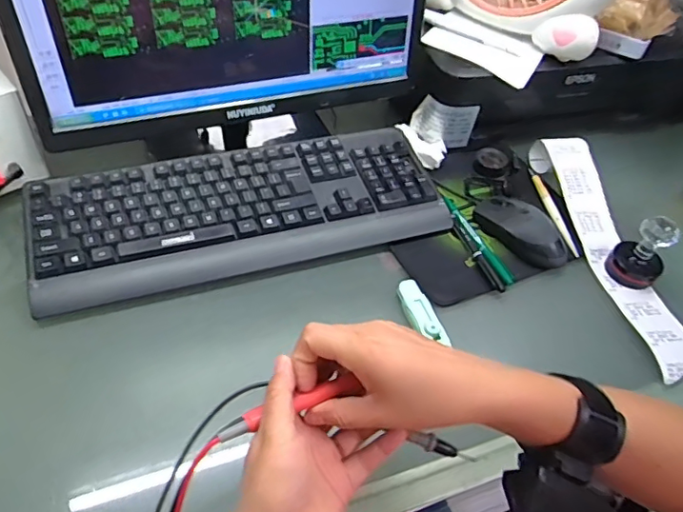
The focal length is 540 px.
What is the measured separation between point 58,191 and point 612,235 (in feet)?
2.010

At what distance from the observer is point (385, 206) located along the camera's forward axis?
1.988 ft

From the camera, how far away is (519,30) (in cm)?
67.6

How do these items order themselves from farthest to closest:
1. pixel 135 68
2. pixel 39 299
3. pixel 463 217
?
pixel 135 68 → pixel 463 217 → pixel 39 299

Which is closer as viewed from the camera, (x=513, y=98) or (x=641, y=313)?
(x=641, y=313)

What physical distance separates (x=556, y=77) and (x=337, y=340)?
20.47 inches

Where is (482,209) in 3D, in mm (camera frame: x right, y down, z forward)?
(162, -53, 623)

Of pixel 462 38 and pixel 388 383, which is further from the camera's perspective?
pixel 462 38

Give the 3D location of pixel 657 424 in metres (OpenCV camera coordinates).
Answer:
(0.207, 0.111, 0.358)

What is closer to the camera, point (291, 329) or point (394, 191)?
point (291, 329)

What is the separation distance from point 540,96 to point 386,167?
24.8cm

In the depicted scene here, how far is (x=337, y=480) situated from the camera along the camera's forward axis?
1.188ft

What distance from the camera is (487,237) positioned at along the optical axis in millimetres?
616

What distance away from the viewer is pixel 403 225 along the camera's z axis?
60.8cm

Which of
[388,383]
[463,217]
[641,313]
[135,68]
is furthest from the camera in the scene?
[135,68]

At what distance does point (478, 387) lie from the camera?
338 millimetres

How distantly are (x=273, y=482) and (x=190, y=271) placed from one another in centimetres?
26.6

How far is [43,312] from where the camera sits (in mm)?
487

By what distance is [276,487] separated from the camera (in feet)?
1.011

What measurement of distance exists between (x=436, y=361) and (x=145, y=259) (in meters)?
0.315

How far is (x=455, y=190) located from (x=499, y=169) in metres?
0.060

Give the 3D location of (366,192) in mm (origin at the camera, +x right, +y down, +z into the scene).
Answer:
(28, -72, 609)

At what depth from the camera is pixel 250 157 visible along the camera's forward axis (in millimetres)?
614
